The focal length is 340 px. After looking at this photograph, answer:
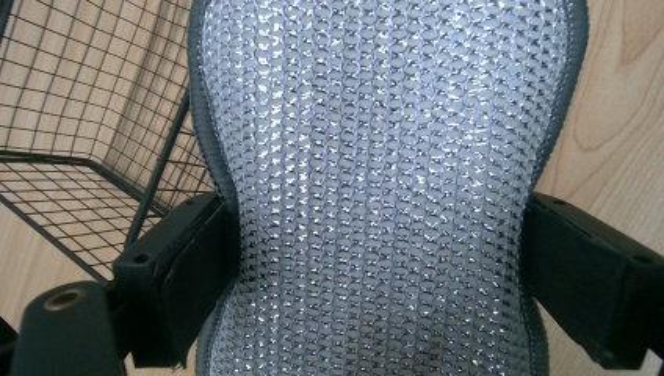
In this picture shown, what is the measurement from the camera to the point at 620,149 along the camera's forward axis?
6.42 inches

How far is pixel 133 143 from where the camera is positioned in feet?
0.903

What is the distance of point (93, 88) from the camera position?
293 millimetres

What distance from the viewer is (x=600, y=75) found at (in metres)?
0.166

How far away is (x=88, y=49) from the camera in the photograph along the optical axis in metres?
0.296

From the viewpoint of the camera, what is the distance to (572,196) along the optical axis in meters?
0.171

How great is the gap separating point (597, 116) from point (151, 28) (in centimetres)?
30.7

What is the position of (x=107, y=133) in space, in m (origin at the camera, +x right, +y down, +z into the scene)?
(-0.191, -0.046, 0.287)

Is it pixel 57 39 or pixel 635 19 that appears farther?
pixel 57 39

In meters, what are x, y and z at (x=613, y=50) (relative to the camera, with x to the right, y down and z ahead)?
(0.137, -0.067, 0.164)

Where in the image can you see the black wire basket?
(71, 140)

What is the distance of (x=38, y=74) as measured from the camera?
12.50 inches

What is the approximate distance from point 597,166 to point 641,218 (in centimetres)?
3.0

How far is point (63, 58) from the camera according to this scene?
30.0cm

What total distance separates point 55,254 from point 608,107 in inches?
16.80

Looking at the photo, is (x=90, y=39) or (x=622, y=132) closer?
(x=622, y=132)

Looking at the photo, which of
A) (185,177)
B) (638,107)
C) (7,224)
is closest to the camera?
(638,107)

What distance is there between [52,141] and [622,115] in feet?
1.391
